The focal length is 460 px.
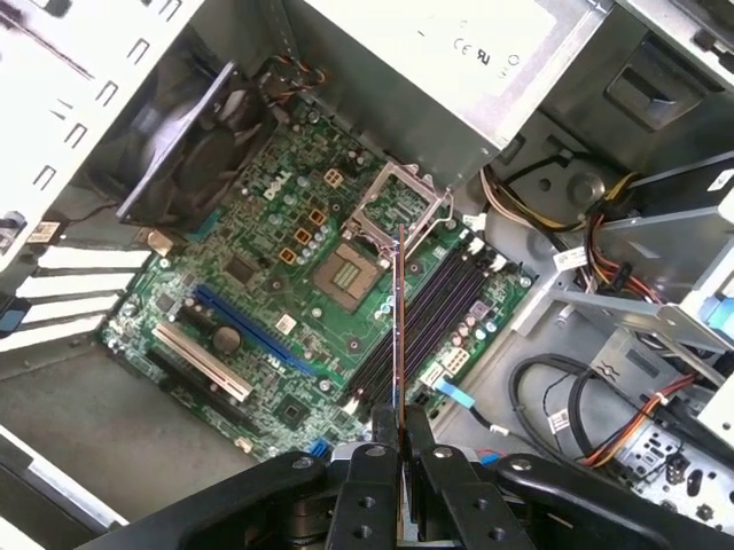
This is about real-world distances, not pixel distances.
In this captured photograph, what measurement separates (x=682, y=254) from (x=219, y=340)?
312mm

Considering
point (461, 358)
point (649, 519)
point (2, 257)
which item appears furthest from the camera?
point (461, 358)

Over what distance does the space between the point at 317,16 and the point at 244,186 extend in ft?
0.535

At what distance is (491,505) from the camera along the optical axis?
0.289 feet

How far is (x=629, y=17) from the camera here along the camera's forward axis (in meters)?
0.206

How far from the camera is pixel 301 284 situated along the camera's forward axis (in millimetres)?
349

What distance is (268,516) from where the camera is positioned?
0.098 metres

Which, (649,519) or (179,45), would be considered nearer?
(649,519)

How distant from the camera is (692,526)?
0.273 ft

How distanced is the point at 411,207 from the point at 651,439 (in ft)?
0.847

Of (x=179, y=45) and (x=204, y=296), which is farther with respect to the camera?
(x=204, y=296)

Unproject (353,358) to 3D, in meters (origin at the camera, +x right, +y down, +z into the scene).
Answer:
(-0.011, 0.060, 0.351)

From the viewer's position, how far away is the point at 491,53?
20.1 centimetres

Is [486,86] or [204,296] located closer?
[486,86]

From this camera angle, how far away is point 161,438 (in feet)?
1.016

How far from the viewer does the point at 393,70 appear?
0.674ft

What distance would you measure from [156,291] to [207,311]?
4.3cm

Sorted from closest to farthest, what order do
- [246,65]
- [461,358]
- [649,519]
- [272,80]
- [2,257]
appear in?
[649,519] → [2,257] → [246,65] → [272,80] → [461,358]

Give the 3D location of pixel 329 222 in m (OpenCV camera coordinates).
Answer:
(-0.029, -0.043, 0.346)

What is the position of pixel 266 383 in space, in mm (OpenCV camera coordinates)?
(-78, 80, 349)

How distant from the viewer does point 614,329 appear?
0.319 meters

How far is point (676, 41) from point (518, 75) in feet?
0.216

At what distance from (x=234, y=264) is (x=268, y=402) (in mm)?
111
